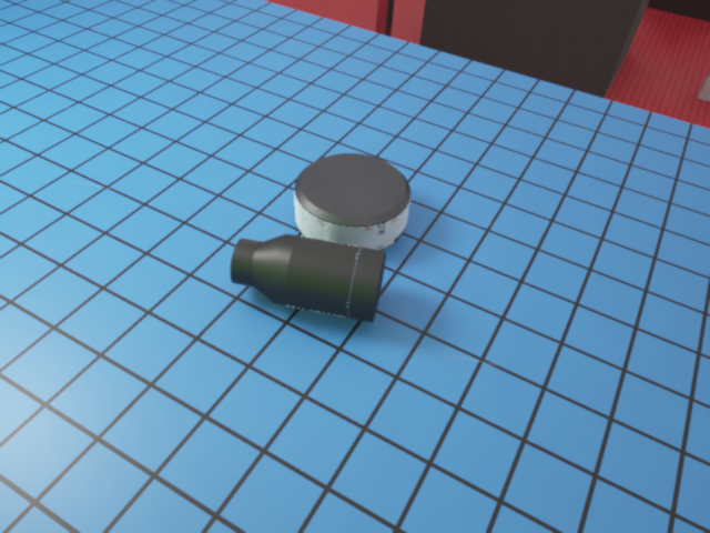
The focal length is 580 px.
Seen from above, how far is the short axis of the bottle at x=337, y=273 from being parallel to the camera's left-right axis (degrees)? 82
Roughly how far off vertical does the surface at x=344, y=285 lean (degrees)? 38
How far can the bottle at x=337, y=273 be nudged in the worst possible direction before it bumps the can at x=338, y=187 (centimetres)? 2
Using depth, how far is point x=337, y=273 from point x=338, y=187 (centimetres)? 9
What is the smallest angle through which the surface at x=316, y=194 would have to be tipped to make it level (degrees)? 0
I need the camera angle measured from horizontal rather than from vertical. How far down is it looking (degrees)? 45
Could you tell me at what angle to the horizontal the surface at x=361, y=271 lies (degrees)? 25
